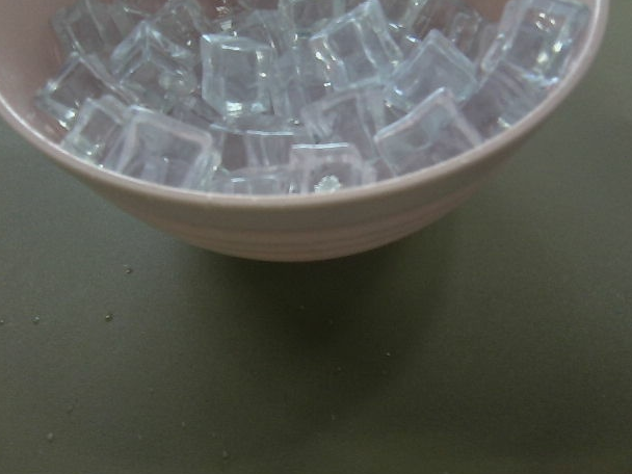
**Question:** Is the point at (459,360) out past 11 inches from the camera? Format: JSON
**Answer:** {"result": false}

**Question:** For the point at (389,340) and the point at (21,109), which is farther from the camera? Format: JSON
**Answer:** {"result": "point at (389,340)"}

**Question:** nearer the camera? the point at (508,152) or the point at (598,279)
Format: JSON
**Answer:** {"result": "point at (508,152)"}

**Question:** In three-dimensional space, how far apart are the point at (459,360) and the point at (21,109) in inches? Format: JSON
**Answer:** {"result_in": 6.8}

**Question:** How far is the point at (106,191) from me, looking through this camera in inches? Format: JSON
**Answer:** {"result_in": 4.8}

